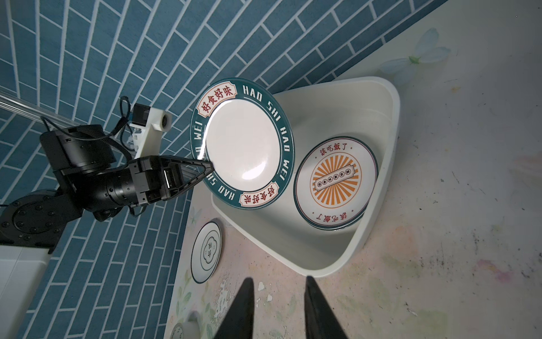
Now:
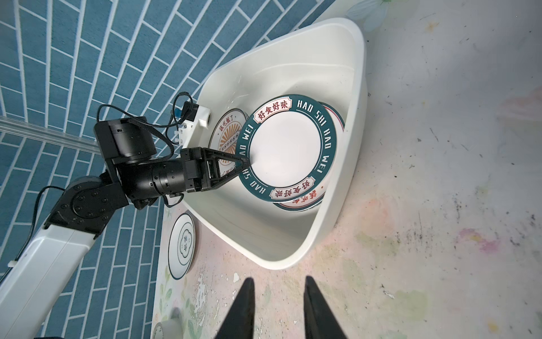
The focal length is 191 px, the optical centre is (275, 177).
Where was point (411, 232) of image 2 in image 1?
[434, 258]
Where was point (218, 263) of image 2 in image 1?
[243, 272]
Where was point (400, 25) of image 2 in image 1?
[427, 84]
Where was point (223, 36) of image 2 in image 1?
[269, 74]
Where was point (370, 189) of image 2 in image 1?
[397, 218]
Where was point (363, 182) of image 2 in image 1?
[390, 211]
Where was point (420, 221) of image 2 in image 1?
[442, 250]
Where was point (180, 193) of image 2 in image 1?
moved
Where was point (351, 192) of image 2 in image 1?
[379, 218]
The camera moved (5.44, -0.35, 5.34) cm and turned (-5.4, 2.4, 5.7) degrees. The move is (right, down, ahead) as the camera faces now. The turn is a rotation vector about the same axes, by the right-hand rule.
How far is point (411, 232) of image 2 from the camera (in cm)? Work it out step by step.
Same point in image 1: (434, 258)
Lens distortion: small
Corrected for the turn = (434, 258) rotated by (5.4, -2.4, -5.7) degrees = (422, 221)
Shift in x = 422 - 411 = 11 px
Pixels from centre = 422 - 275 = 147 px
Depth = (focal length * move right - pixels from centre * move ahead) / shift = (191 * 5.44 - 147 * 5.34) / 11 = (1039.04 - 784.98) / 11 = 254.06 / 11 = 23.1 cm
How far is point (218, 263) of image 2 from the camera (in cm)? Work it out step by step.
Same point in image 1: (243, 272)
Lens distortion: small, but non-square pixels can throw off triangulation
Depth ≈ 46.4 cm
